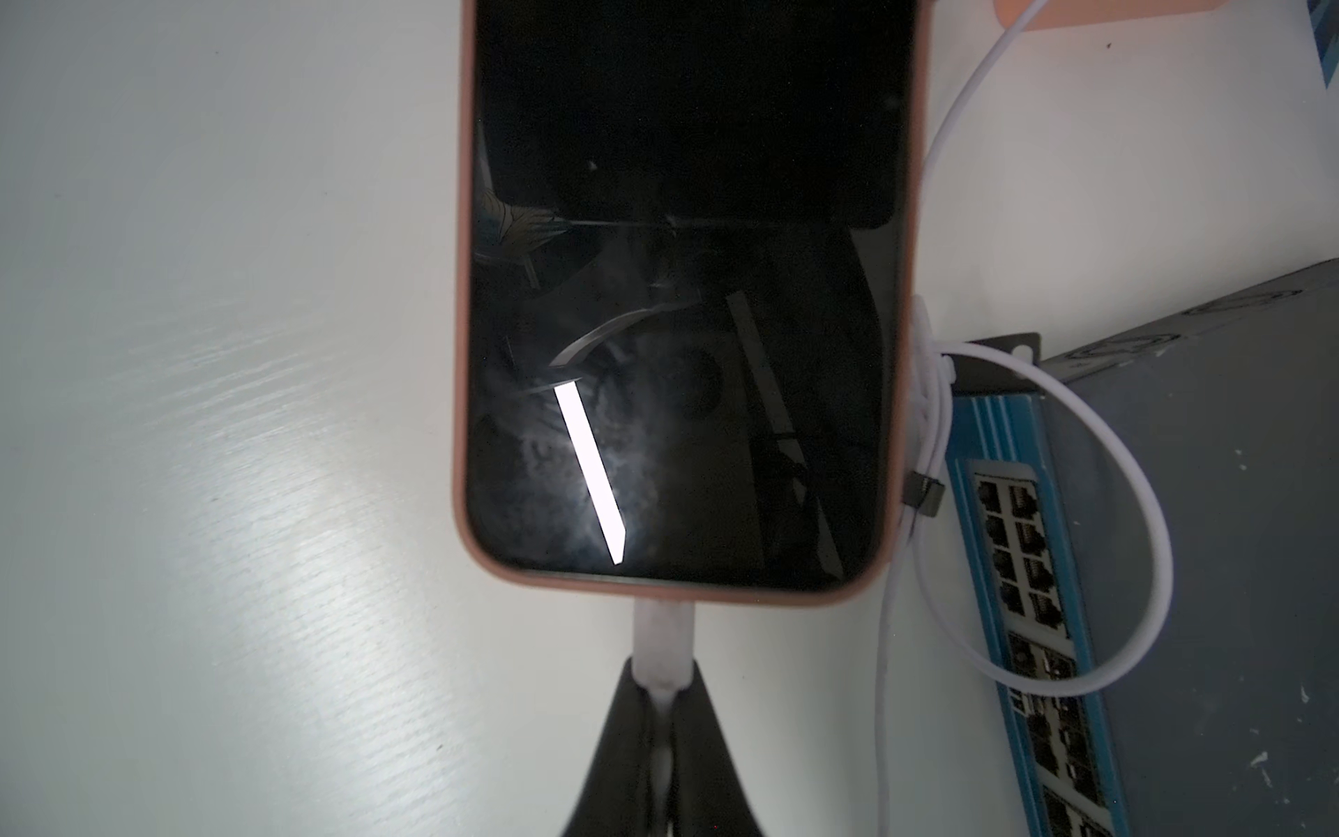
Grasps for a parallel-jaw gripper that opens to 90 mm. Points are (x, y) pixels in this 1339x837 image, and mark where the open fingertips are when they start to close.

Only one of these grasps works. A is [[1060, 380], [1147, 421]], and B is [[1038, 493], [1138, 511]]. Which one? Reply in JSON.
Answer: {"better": "B", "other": "slips"}

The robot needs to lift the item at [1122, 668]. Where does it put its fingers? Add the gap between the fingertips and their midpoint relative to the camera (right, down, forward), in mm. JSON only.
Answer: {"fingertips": [[1061, 536], [1119, 545]], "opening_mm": 27, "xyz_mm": [149, 41, 162]}

